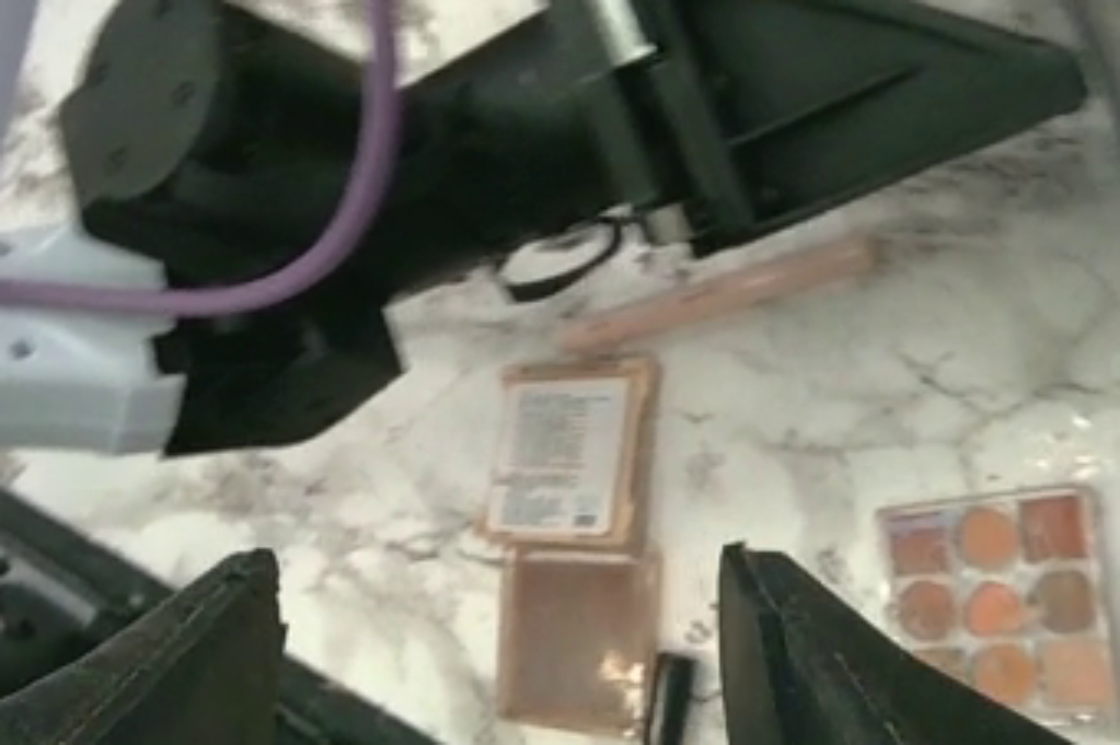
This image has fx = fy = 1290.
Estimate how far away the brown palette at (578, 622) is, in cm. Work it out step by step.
Real size ~ 6.5 cm
Endpoints: (575, 729), (580, 552)
Size in the image = sqrt((580 - 575)**2 + (729 - 552)**2) = 177 px
Depth = focal length * real size / size in the image = 1290 * 6.5 / 177 = 47.4 cm
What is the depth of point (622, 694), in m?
0.463
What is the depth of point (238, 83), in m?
0.297
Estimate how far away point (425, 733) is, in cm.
53.2
